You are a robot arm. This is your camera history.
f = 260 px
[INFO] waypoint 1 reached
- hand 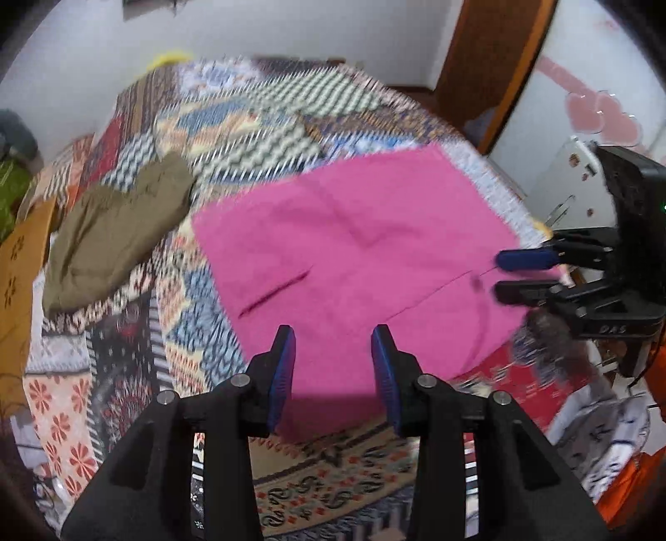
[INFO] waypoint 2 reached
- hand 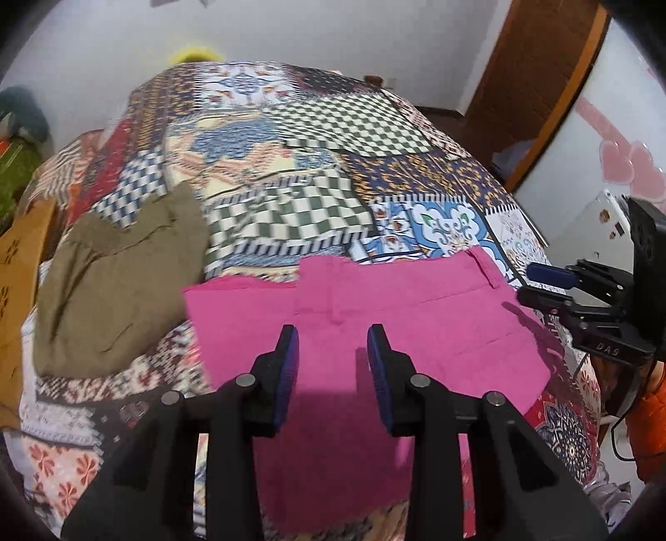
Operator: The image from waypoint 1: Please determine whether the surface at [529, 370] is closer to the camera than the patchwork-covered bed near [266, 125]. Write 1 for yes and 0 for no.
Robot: 1
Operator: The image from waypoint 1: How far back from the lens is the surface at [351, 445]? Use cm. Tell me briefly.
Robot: Around 10.9 cm.
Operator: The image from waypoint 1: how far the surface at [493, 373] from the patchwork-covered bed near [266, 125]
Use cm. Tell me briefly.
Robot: About 39.7 cm, straight-line.
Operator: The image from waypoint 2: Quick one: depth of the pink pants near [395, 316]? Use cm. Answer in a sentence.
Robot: It's about 16.5 cm away.
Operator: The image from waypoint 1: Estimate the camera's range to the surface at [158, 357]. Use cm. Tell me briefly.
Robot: Roughly 13.8 cm from the viewpoint.
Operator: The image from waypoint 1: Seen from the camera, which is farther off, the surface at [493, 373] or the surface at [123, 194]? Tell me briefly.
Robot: Looks like the surface at [123, 194].
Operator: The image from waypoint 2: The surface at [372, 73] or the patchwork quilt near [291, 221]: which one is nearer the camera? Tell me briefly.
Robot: Looks like the patchwork quilt near [291, 221].
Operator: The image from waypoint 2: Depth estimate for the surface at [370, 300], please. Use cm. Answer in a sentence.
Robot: That's 17.1 cm.
